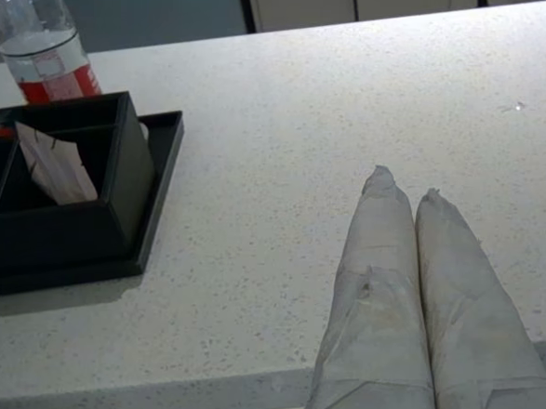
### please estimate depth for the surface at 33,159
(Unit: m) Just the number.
0.460

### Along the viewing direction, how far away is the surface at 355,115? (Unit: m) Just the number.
0.574

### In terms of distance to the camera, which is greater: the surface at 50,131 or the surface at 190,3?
surface at 190,3

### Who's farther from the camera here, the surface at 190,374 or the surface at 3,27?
surface at 3,27

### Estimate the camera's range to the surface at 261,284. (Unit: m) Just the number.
0.409

